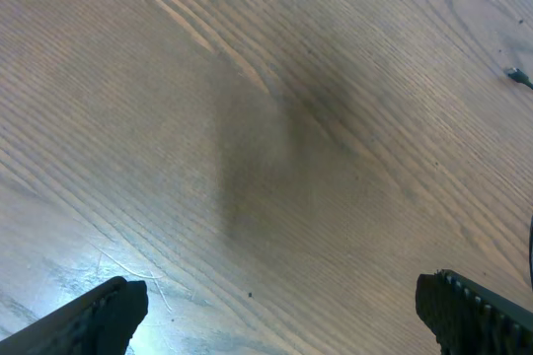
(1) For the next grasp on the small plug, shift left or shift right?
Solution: Hmm, right.
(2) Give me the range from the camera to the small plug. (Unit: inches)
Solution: 14.8 inches or so.
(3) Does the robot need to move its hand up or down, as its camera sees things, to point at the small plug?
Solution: It's up.
